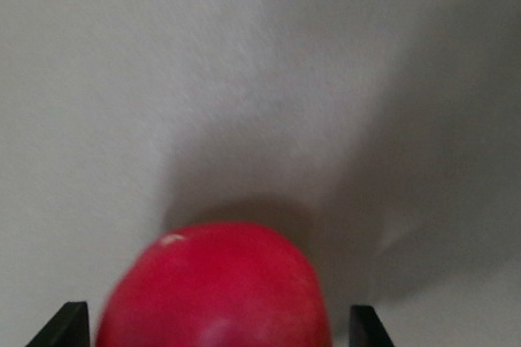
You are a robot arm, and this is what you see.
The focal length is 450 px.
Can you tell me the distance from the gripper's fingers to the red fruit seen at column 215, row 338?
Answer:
50 mm
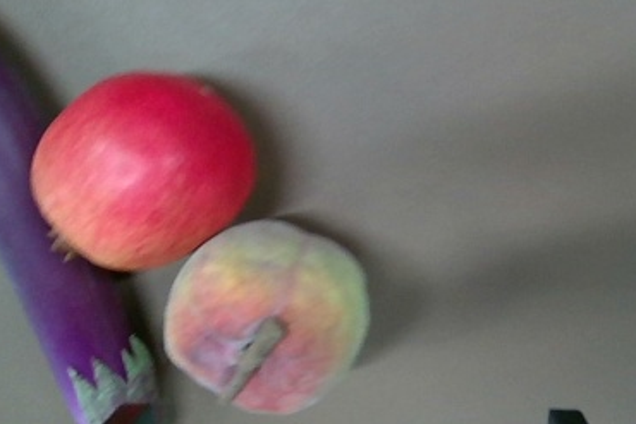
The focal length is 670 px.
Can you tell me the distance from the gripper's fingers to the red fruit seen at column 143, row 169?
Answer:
121 mm
